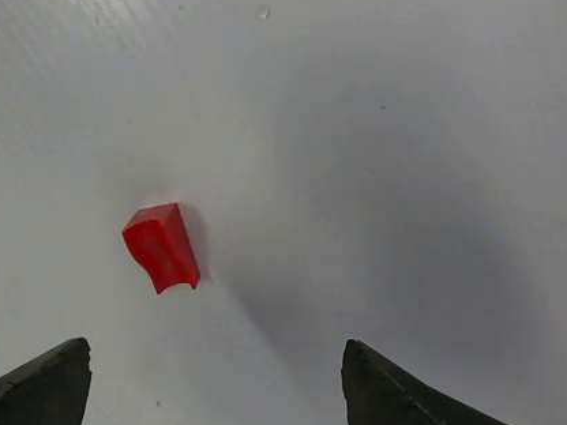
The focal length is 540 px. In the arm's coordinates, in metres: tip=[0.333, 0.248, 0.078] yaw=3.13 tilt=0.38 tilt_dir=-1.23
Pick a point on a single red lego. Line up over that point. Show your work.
Single red lego: at (160, 247)
Going straight down, the gripper lands at: (242, 254)
Gap right in the image ≈ -0.027 m
Gap up in the image ≈ 0.008 m
Image right, in the arm's axes = (cos(yaw), sin(yaw)) = (cos(3.13), sin(3.13)) = (-1.000, 0.012)
Image up, in the arm's axes = (-sin(yaw), cos(yaw)) = (-0.012, -1.000)
Move = gap right × image right + gap up × image up = -0.027 × (-1.000, 0.012) + 0.008 × (-0.012, -1.000) = (0.027, -0.008) m
Target = tip + move = (0.333, 0.248) + (0.027, -0.008) = (0.360, 0.240) m
Length of the move = √(0.027² + (-0.008)²) = 0.028 m
Already lined up (within 0.02 m)? 0.028 ≥ 0.02, so no
